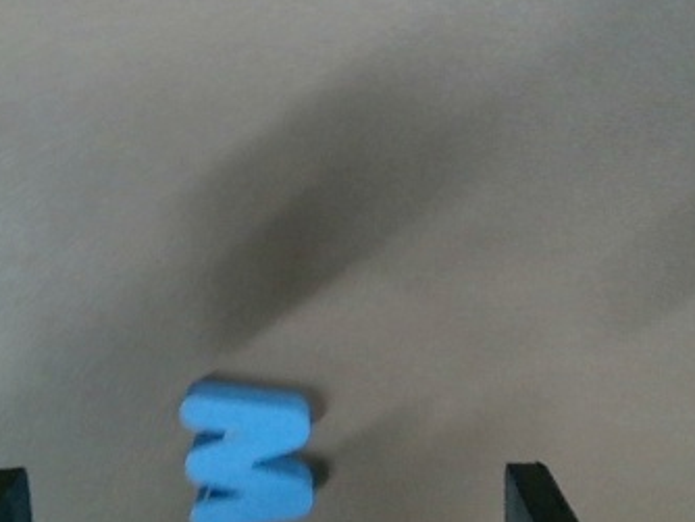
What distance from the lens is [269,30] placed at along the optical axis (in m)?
0.176

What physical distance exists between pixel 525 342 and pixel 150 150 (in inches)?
3.99

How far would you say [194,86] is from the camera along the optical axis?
0.180m

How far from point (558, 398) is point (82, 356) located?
119 mm

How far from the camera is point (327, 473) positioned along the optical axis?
8.36 inches

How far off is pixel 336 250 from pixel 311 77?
41 millimetres

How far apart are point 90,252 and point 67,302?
1.4 centimetres

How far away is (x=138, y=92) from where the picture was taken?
180mm

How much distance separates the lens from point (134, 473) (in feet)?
0.694

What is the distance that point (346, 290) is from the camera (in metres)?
0.196

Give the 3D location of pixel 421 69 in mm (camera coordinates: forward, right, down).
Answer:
(180, 17, -43)

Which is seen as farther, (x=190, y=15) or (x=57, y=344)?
(x=57, y=344)

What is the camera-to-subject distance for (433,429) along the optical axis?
0.685 ft

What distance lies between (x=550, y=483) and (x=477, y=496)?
0.248 ft

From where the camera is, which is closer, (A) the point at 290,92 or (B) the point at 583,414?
(A) the point at 290,92

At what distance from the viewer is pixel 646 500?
0.217 m

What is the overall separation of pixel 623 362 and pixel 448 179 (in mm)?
65

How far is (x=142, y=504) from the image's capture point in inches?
8.44

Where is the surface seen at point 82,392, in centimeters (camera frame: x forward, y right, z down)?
(20.4, -6.7, 3.3)

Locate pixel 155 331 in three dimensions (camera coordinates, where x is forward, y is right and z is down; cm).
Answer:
(19.9, -4.7, 1.7)
